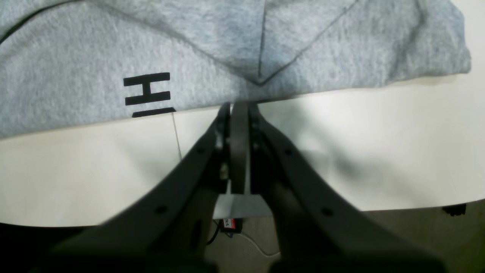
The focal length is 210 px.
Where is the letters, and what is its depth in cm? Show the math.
Pixel: (147, 93)
Endpoints: (145, 75), (149, 102)
Apparent span = √((149 - 145)² + (102 - 75)²) = 27 px
Real span ≈ 1.8 cm
Distance from the camera = focal length · real span / apparent span = 210 · 1.8 / 27 = 14.0 cm
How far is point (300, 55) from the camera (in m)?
0.12
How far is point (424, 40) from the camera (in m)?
0.11
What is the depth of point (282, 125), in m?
0.13
